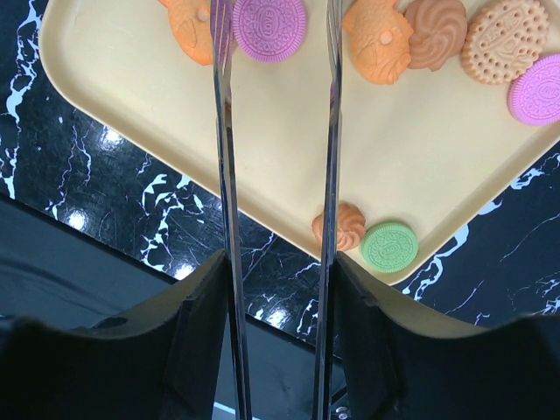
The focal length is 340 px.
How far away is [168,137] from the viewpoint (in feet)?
0.791

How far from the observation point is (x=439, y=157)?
0.247m

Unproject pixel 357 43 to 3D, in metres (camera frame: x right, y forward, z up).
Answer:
(0.044, 0.201, 0.101)

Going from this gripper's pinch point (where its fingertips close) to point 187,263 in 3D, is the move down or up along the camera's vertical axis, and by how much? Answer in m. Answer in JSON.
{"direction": "down", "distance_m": 0.024}

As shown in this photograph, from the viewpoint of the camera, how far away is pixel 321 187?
0.847ft

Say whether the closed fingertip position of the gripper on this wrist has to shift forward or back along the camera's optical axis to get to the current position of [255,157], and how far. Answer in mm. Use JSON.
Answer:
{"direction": "forward", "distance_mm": 99}

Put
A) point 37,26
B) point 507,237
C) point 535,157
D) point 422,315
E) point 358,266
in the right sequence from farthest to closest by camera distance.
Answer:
point 507,237 → point 535,157 → point 37,26 → point 358,266 → point 422,315

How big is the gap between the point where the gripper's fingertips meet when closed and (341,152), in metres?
0.123

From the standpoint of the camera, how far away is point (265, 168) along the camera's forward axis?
0.251m

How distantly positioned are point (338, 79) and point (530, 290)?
0.856 feet

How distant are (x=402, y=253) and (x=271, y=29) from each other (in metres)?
0.189

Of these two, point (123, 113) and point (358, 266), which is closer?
point (358, 266)

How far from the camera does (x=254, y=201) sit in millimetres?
263

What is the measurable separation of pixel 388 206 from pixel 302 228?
69mm

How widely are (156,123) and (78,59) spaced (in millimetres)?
60

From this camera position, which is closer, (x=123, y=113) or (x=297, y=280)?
(x=123, y=113)

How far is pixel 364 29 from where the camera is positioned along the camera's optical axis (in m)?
0.197

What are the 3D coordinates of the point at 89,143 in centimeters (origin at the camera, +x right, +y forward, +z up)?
(-14.0, 24.6, 5.1)

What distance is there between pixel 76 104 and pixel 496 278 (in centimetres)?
35.7

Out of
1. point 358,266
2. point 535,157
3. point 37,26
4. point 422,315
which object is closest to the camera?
point 422,315

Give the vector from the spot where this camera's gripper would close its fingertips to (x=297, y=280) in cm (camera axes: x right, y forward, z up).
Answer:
(1.4, 15.3, -3.9)

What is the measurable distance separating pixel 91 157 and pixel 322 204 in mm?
176

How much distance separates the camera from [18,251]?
0.285m

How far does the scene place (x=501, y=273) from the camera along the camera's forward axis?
298mm

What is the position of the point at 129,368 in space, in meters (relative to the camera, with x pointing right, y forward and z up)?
(-0.024, 0.053, -0.024)

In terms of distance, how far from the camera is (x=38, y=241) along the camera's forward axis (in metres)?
0.281
